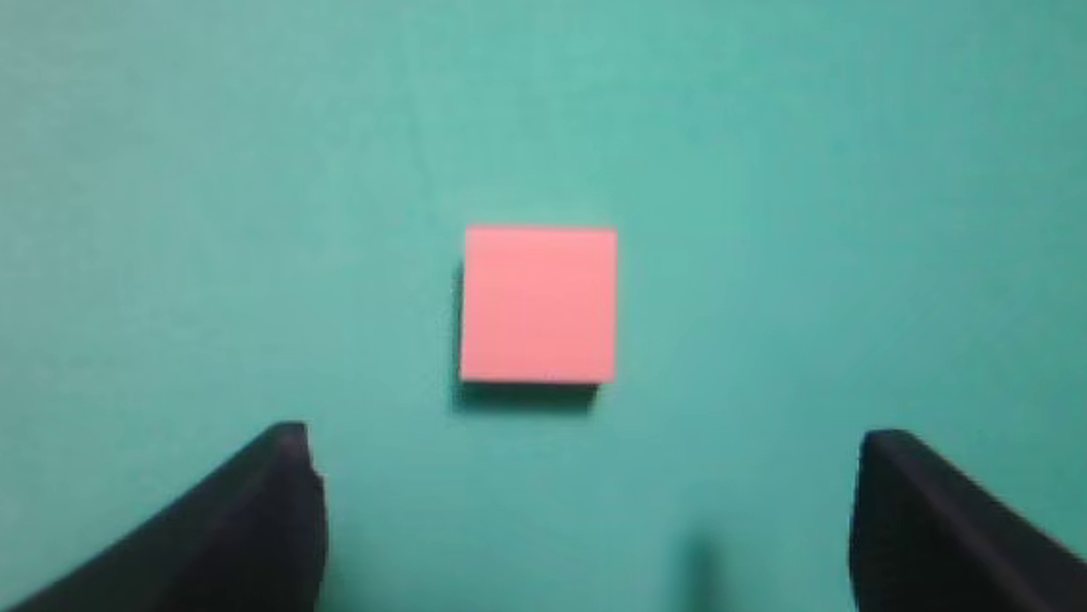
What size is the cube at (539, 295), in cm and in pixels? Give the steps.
Physical size ≈ 3.0 cm
Edge pixels: (537, 383), (541, 229)
Apparent size = √((541 − 537)² + (383 − 229)²) = 154 px
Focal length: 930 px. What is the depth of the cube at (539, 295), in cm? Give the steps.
Distance from the camera = focal length × physical size ÷ apparent size = 930 × 3.0 ÷ 154 = 18.1 cm
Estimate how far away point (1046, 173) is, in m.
0.23
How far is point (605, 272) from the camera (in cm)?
18.3
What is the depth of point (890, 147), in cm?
22.9
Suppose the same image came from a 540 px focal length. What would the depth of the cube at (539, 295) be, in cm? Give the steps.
Distance from the camera = focal length × physical size ÷ apparent size = 540 × 3.0 ÷ 154 = 10.5 cm
